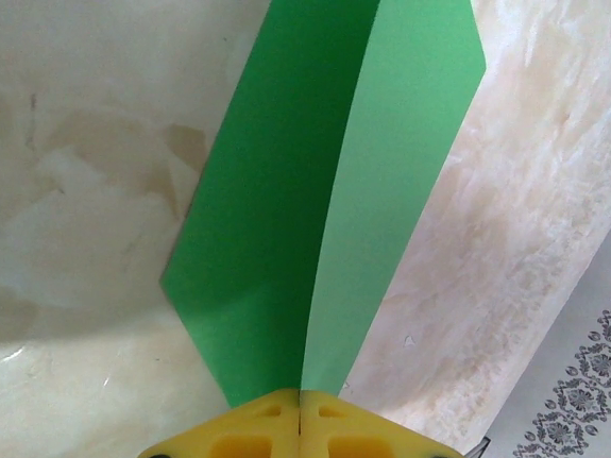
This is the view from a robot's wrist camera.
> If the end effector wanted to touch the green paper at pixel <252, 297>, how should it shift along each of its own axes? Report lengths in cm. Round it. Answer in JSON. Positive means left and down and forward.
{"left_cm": 1, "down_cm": -2, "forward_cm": 2}
